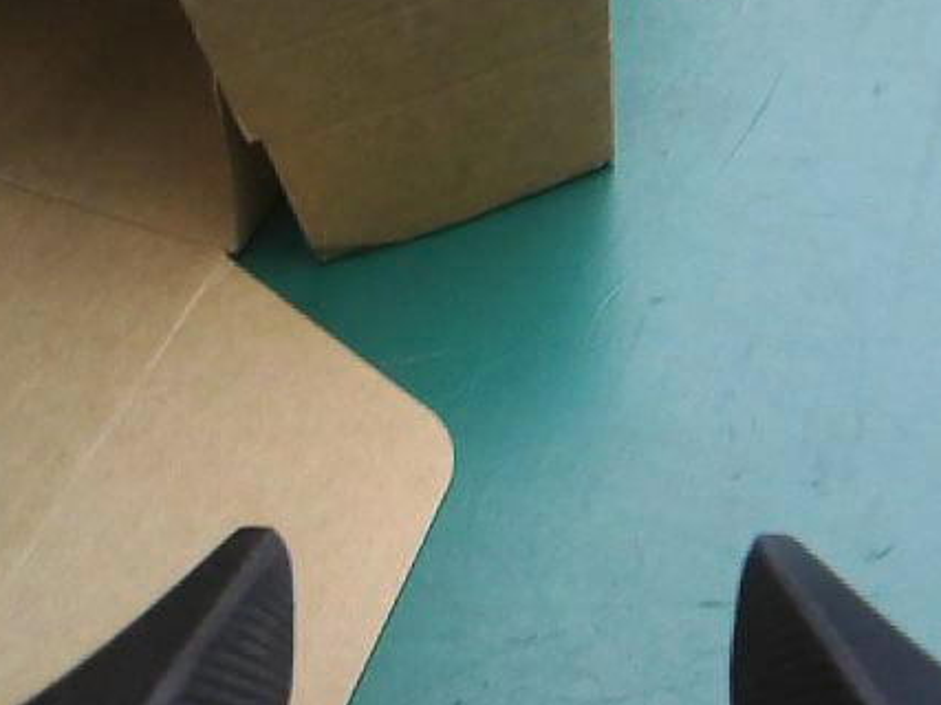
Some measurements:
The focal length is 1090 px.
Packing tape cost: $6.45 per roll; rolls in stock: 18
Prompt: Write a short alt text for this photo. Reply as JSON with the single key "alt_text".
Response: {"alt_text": "Brown cardboard with folded flaps on a scuffed teal surface, seen between two dark gripper fingers"}

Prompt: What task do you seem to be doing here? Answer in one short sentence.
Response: I seem to be working with a cardboard box, perhaps handling its flaps.

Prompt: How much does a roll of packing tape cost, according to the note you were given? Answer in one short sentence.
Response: A roll of packing tape costs $6.45.

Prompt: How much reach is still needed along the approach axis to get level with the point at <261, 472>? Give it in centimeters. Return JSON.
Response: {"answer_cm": 16.2}

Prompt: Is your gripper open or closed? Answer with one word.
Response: Open

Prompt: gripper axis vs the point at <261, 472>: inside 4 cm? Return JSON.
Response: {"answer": false}

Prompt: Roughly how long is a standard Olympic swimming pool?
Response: 50 metres

